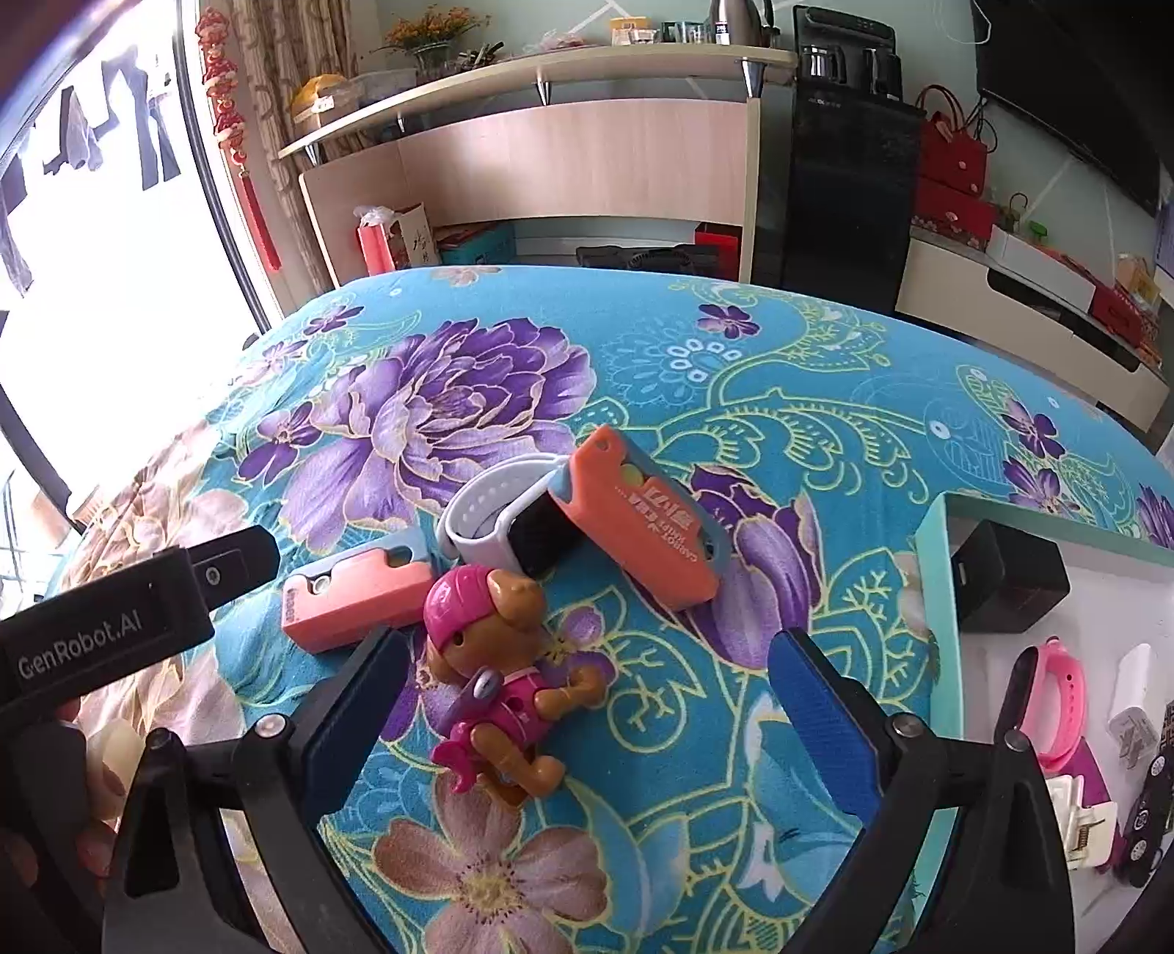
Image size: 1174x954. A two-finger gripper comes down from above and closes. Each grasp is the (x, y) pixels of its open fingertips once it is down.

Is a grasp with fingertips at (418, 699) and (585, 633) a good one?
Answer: Yes

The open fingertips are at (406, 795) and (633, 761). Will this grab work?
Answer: Yes

